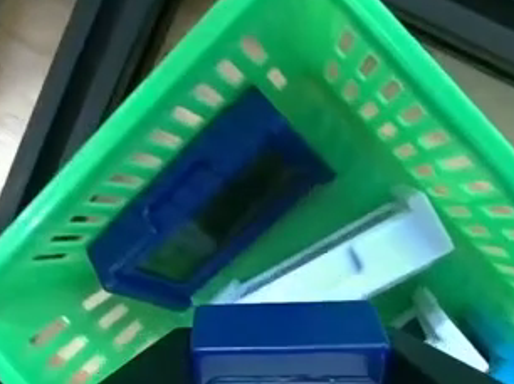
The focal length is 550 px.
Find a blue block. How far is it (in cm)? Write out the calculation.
Pixel: (246, 170)
Edge pixels: (113, 291), (293, 130)
Size in the image = √((293 − 113)² + (291 − 130)²) = 241 px
Real size ≈ 6.1 cm
Depth = focal length × real size / size in the image = 550 × 6.1 / 241 = 13.9 cm
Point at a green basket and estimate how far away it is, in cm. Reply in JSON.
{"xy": [298, 37], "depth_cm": 12.6}
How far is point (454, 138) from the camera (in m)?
0.104
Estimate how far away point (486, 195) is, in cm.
11.4
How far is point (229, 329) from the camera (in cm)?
9.5
